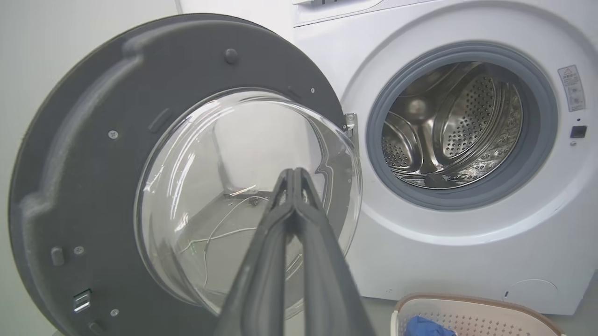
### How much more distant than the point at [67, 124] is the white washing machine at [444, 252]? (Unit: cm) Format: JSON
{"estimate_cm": 34.2}

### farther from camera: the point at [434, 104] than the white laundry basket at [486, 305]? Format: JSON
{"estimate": true}

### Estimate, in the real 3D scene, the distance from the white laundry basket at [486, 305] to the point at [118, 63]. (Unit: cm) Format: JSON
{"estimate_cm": 73.1}

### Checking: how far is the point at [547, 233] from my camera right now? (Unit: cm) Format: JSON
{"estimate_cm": 44.1}

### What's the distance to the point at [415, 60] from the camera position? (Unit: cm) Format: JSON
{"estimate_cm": 42.8}

